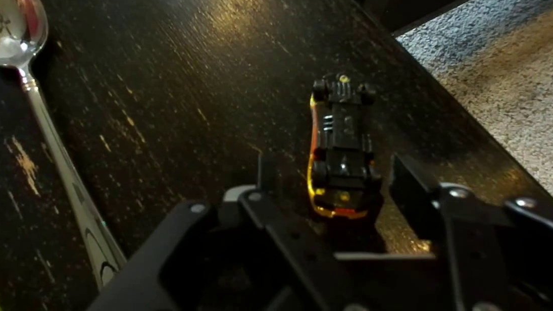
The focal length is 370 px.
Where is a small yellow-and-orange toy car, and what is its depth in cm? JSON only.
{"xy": [342, 144], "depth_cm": 16.6}
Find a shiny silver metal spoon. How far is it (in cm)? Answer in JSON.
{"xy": [45, 116], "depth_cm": 17.7}
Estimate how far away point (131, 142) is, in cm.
18.4
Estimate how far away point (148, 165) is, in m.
0.18
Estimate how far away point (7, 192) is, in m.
0.17
